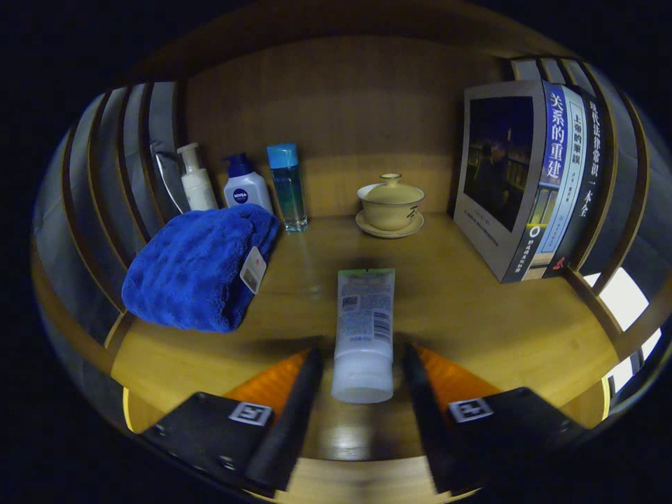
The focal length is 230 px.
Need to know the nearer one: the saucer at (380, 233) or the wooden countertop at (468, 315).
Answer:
The wooden countertop is in front.
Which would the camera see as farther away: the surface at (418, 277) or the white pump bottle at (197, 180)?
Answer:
It would be the white pump bottle at (197, 180).
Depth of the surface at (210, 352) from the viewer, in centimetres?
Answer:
About 16.2cm from the camera.
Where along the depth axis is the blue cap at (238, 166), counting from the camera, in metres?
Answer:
Depth: 0.299m.
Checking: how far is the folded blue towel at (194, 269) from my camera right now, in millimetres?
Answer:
Around 188mm.
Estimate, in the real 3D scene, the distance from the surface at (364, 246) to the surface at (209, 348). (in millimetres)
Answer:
My estimate is 218mm.
